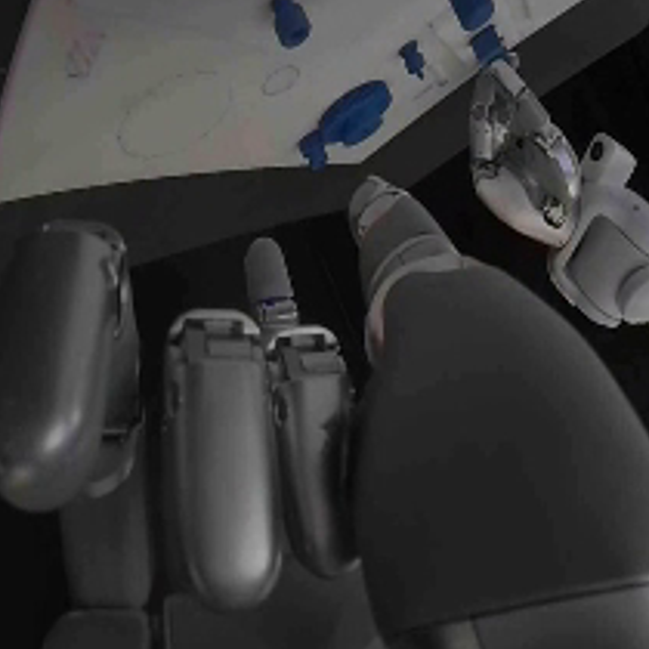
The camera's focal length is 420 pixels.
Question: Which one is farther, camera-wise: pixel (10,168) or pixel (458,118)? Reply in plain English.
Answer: Pixel (458,118) sits farther back.

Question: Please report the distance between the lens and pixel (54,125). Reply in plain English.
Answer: 14.9 centimeters from the camera.

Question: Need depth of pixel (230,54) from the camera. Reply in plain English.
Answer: Estimated at 17.7 centimeters.

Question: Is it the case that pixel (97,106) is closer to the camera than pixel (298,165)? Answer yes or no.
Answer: yes

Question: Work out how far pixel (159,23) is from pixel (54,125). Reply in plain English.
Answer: Estimated: 6.8 centimeters.

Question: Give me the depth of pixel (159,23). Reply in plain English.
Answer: The camera is 11.9 centimeters from pixel (159,23).

